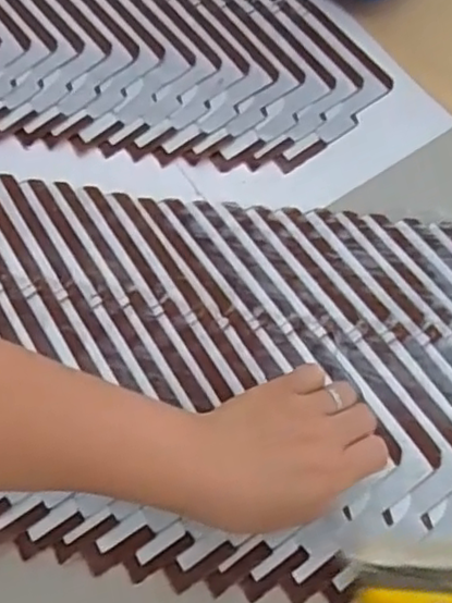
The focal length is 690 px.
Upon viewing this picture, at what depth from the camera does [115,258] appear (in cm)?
50.6

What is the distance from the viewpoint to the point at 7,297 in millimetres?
490

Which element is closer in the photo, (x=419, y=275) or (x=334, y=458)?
(x=334, y=458)

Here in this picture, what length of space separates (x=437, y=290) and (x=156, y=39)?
0.307 metres

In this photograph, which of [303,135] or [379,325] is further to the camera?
[303,135]

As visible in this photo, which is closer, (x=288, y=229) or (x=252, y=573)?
(x=252, y=573)

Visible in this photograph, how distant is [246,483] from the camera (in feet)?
1.210

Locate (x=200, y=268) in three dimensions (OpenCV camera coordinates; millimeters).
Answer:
(-18, -25, 500)

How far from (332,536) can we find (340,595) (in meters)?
0.031

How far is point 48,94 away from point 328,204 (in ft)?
0.818

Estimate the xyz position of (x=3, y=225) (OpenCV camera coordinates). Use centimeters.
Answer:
(-16.7, -5.7, 51.7)

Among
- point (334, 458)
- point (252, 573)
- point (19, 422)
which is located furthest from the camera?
point (252, 573)

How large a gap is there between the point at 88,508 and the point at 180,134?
0.914 ft

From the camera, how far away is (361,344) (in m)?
0.473

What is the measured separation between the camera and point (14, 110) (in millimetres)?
555

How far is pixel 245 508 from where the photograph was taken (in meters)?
0.377

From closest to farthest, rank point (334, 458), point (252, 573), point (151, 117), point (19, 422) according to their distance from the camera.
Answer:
point (19, 422)
point (334, 458)
point (252, 573)
point (151, 117)

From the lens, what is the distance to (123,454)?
1.122ft

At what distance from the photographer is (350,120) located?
1.780 feet

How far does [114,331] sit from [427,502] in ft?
0.740

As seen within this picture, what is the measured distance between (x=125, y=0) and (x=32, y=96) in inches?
4.76

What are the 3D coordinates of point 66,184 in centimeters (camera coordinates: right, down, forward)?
(-12.4, -9.1, 53.1)

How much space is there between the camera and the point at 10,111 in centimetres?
55.5
